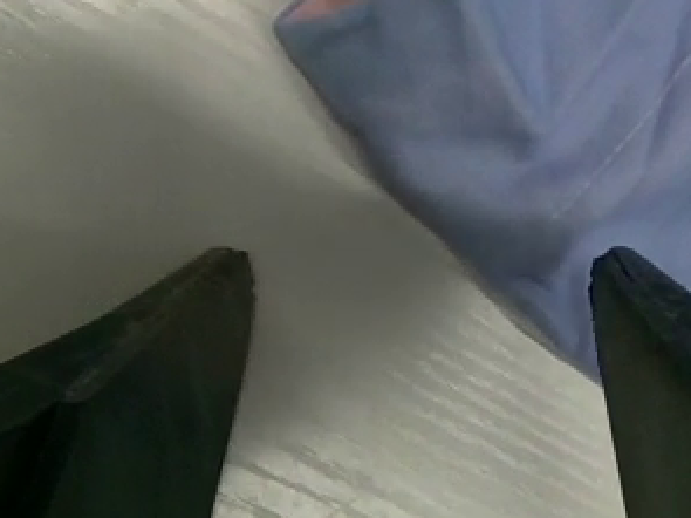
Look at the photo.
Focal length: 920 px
1. What distance is point [219, 244] from the camera at? A rough figure will do. Reply in plain English.
Roughly 15 centimetres.
2. Say the depth of point [462, 275]. A rough figure will do. Reply in plain English.
16 centimetres, roughly.
3. Along the viewing direction, how far away is point [537, 8]? A rough figure will do. Reply in plain English.
I'd say 15 centimetres.
4. What's the distance to point [378, 509] from the camera position? A rough figure will do. Reply in plain English.
Approximately 17 centimetres.
5. How far from the camera would you say point [40, 209] is? A rough figure will do. Reply in plain English.
Around 14 centimetres.
